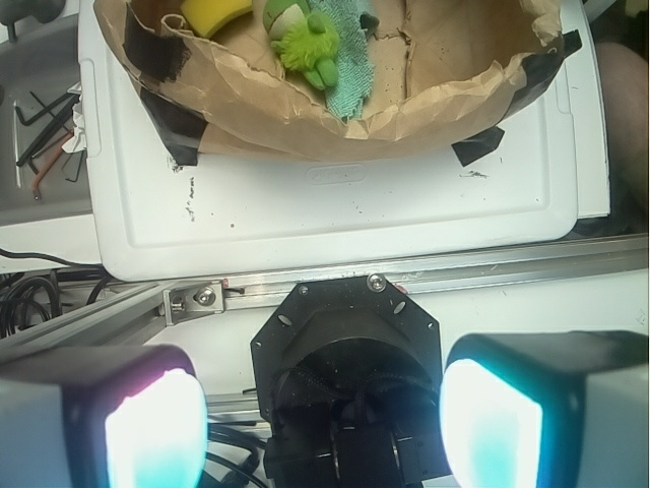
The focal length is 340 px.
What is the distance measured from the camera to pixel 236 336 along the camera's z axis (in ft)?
0.898

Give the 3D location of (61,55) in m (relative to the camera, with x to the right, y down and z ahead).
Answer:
(-0.226, -0.176, 0.281)

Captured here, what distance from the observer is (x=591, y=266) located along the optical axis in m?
0.275

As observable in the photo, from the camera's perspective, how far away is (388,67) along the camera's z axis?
274mm

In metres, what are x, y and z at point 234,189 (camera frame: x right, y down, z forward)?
(-0.061, -0.048, 0.275)

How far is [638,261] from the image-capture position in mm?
275

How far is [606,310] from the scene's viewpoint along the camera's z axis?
0.275 m

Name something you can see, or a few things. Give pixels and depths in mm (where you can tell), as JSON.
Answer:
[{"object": "lid", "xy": [355, 202], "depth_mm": 275}, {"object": "toy", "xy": [304, 42]}, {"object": "rail", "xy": [406, 270], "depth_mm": 275}, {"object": "sponge", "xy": [212, 13]}, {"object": "cloth", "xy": [351, 46]}]

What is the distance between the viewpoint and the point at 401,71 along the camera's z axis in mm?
275

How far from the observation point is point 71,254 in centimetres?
27.6

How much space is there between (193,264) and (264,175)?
0.308ft

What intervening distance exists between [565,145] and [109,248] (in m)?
0.396

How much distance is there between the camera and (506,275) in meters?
0.275

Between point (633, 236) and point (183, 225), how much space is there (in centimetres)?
39.6

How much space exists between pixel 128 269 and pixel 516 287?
0.324m
